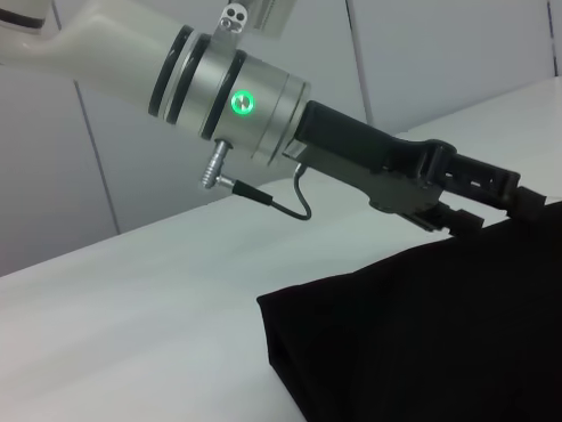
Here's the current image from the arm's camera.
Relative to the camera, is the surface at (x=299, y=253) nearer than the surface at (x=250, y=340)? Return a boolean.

False

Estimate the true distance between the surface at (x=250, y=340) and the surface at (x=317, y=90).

It comes to 63.0 cm.

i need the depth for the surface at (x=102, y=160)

I'd estimate 94.4 cm.

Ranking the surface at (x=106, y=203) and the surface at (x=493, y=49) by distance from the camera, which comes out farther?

I'd go with the surface at (x=493, y=49).

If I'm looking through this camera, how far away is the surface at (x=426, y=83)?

It's roughly 109.9 cm from the lens.

